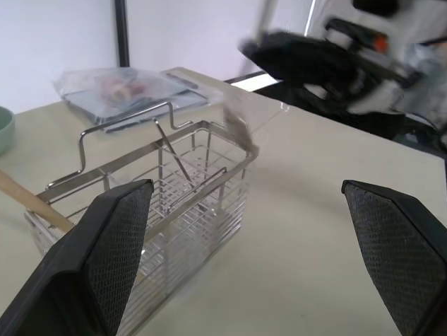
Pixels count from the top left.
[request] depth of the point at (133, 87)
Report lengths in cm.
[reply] Approximately 67.1cm.
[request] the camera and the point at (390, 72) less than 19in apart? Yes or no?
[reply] Yes.
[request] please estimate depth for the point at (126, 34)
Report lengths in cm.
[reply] Approximately 91.3cm.
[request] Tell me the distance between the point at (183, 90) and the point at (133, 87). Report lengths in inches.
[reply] Approximately 5.0in.
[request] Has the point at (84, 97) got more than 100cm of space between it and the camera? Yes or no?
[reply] No.
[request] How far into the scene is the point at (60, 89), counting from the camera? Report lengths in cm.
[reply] Approximately 63.6cm.
